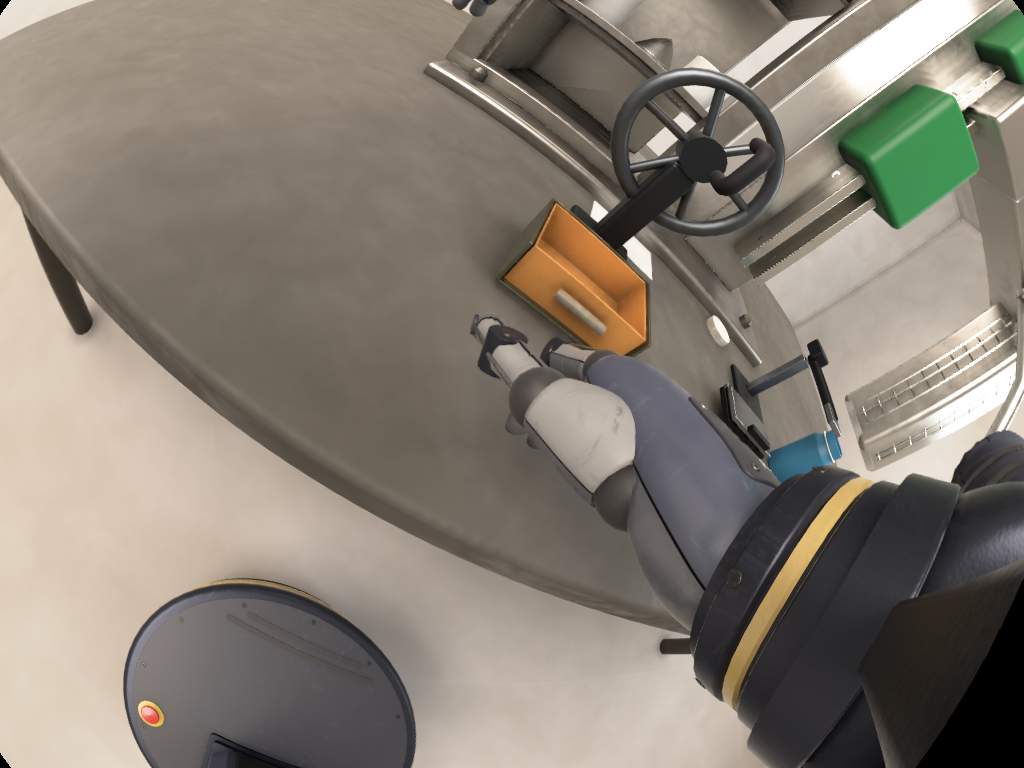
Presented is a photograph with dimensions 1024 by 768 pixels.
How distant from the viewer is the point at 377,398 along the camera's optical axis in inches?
8.07

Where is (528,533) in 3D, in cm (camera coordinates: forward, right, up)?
(22.3, 1.0, -9.3)

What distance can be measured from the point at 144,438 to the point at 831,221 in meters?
1.53

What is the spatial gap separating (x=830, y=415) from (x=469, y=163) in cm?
56.3

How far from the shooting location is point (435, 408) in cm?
22.5

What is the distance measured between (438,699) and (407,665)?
131 millimetres

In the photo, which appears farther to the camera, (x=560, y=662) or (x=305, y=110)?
(x=560, y=662)

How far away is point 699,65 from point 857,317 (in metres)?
3.62

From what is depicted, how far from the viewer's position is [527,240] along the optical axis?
11.30 inches

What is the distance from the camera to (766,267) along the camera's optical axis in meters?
0.62

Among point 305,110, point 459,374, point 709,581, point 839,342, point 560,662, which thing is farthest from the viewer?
point 839,342

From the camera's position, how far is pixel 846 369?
97.14 inches

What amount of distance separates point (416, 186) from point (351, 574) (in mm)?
836

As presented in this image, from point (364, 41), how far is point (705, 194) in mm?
755

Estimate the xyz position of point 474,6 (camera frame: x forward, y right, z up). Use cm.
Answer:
(18.9, -2.9, 29.1)

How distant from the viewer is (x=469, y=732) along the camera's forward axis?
2.309 ft

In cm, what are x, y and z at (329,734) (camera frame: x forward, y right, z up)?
(38.7, -30.3, -58.2)

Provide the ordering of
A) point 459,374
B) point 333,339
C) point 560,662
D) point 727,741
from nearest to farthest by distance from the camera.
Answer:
point 333,339, point 459,374, point 560,662, point 727,741

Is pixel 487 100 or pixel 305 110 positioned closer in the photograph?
pixel 305 110

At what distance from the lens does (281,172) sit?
0.23 meters

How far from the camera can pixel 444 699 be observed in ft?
2.38

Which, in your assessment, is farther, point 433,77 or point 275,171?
point 433,77

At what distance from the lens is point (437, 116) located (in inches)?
15.64
